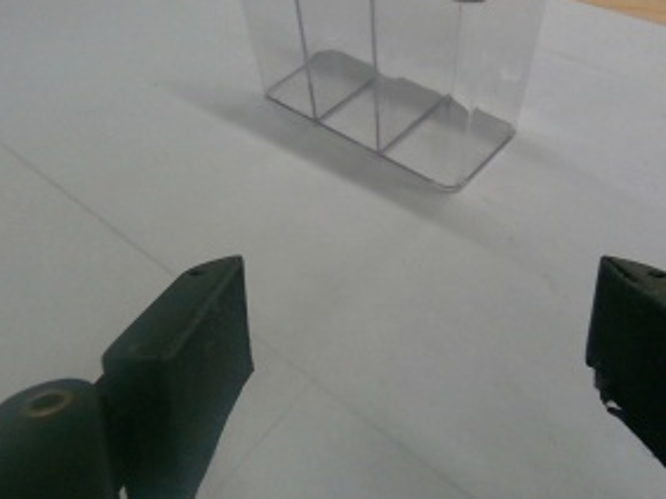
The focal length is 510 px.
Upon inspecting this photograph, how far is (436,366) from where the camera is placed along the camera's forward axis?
0.178 meters

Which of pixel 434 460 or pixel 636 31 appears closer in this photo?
pixel 434 460

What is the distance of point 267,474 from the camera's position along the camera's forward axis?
0.161 metres

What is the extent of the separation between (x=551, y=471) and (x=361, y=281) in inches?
3.76

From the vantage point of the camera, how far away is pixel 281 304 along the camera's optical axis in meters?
0.201

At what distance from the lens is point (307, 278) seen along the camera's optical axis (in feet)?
0.682

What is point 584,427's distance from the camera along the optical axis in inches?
6.24

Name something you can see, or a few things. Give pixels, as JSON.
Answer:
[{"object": "clear box", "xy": [394, 67]}]

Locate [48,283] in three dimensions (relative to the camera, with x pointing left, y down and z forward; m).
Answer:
(0.117, 0.014, 0.221)

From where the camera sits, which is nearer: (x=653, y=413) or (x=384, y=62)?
(x=653, y=413)

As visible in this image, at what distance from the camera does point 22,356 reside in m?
0.199

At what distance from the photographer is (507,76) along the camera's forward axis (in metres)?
0.215

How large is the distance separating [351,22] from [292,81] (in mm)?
62

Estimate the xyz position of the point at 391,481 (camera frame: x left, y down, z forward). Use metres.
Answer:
(-0.018, 0.072, 0.156)

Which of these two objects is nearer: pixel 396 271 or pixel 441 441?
pixel 441 441

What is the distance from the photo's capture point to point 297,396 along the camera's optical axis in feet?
0.580

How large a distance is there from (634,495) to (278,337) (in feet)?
0.416

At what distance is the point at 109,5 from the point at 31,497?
39.8 centimetres
